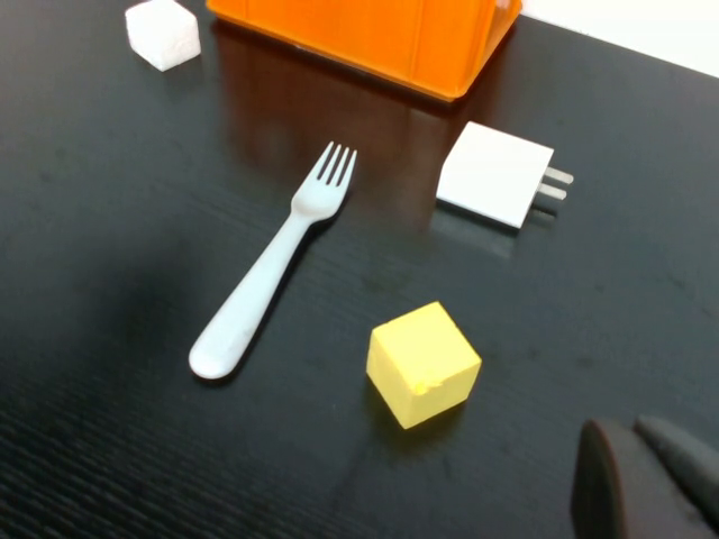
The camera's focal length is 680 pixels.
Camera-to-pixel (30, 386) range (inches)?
12.1 inches

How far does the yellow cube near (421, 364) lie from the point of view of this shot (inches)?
11.3 inches

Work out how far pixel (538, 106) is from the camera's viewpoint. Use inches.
17.9 inches

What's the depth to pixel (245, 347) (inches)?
12.7 inches

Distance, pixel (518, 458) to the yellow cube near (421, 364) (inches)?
2.5 inches

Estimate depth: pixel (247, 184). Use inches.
15.5 inches

